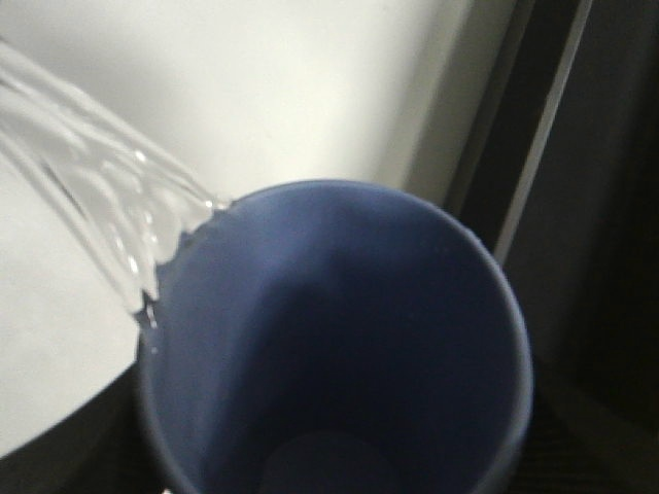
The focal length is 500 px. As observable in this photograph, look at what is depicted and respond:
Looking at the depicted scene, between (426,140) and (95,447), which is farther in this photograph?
(426,140)

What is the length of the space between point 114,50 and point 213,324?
259 millimetres

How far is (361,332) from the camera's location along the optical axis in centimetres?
13.9

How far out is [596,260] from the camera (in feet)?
0.83

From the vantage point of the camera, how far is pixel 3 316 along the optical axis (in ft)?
0.95

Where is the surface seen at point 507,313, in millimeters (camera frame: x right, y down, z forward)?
(39, 17, 113)

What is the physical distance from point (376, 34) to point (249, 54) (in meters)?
0.08

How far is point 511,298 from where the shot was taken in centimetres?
11.8

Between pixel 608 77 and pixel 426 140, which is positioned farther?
pixel 426 140

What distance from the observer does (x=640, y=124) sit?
0.26 metres

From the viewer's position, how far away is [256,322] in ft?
0.42

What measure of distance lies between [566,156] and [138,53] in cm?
25.3

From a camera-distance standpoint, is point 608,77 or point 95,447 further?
point 608,77

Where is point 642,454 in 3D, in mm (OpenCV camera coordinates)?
(41, 29, 68)

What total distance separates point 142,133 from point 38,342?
5.29 inches

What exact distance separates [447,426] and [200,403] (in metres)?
0.06

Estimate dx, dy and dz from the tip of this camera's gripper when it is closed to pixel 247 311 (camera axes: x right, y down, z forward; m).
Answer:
(-0.022, -0.013, 0.006)

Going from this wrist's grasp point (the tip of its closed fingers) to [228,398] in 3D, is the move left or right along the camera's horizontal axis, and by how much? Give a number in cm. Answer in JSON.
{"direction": "left", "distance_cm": 2.7}

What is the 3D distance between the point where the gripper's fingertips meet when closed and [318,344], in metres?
0.03

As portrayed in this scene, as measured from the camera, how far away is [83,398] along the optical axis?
0.29 metres

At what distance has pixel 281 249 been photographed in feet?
0.39

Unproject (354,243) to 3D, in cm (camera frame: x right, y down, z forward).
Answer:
(0.5, 0.2, 12.1)

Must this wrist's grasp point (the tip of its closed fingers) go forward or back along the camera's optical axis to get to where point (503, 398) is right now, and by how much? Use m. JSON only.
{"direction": "back", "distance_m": 0.019}

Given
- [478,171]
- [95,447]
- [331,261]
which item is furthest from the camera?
[478,171]

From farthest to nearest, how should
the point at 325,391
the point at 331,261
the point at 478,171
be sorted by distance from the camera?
the point at 478,171
the point at 325,391
the point at 331,261

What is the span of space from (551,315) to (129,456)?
0.21 metres

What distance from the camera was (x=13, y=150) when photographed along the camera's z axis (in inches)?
11.80
